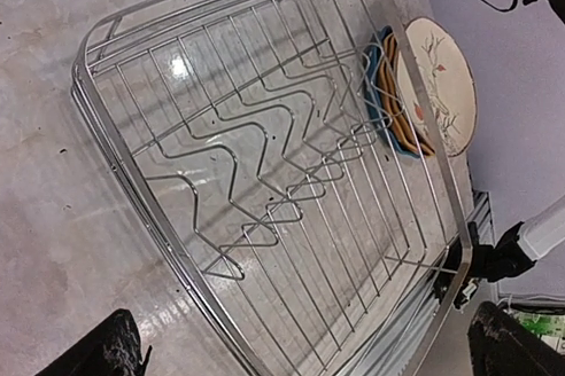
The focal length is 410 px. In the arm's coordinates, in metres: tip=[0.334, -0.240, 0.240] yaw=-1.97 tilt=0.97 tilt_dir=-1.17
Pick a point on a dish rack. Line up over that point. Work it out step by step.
Dish rack: at (219, 87)
Spot straight below the gripper: (73, 246)
Error right in the image ≈ 0.127 m
Error up in the image ≈ 0.138 m
Image right, in the arm's axes = (cos(yaw), sin(yaw)) = (cos(-1.97), sin(-1.97)) = (-0.389, -0.921)
Image up, in the arm's axes = (-sin(yaw), cos(yaw)) = (0.921, -0.389)
Move = error right × image right + error up × image up = 0.127 × (-0.389, -0.921) + 0.138 × (0.921, -0.389) = (0.078, -0.171) m
Goal = tip + move = (0.334, -0.240) + (0.078, -0.171) = (0.412, -0.411) m
Distance to move = √(0.078² + (-0.171)²) = 0.188 m
Lined up to begin with (within 0.02 m)? 0.188 ≥ 0.02, so no
